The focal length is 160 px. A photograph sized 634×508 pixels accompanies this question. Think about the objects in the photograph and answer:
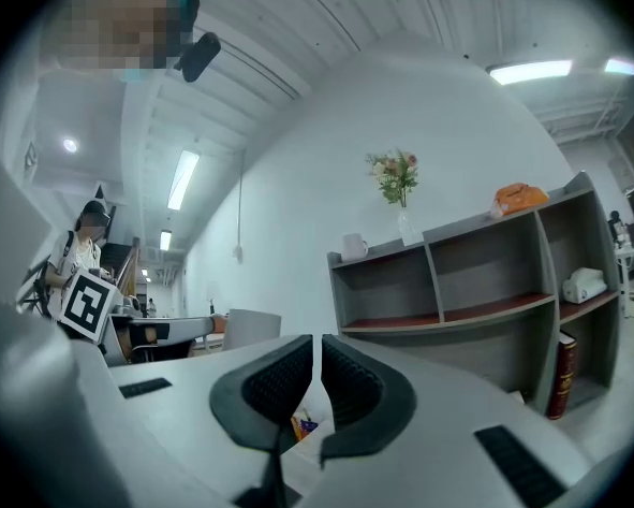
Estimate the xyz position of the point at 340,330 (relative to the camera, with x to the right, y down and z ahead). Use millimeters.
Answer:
(79, 256, 510)

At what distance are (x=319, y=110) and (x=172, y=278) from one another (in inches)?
218.04

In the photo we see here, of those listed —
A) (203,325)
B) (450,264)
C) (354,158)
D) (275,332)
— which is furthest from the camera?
(354,158)

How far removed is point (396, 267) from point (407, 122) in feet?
2.157

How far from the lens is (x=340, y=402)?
3.04 inches

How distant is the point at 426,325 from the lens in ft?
1.177

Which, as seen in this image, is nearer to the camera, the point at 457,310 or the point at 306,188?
the point at 457,310

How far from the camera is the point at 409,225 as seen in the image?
0.455 meters

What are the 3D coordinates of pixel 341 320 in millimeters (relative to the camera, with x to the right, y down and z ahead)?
(84, 228, 527)

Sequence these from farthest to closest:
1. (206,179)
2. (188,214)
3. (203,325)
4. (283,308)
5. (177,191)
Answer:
(188,214)
(206,179)
(177,191)
(283,308)
(203,325)

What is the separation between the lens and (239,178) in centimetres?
167.7

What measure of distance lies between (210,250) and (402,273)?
2.330 m

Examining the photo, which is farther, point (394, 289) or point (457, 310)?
point (394, 289)

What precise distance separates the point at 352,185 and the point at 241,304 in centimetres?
123.0

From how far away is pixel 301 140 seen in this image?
1.027 m

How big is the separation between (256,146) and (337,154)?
122.8 cm

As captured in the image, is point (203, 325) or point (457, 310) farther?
point (457, 310)

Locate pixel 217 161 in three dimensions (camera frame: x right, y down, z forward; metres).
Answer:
(-1.390, -1.286, 1.886)

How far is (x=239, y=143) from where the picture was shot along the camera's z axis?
173.2 cm

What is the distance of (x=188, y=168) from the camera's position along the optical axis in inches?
55.90

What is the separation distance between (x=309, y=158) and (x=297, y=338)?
107.6 cm

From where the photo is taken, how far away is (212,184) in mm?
2247

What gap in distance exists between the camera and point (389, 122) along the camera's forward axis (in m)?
0.614
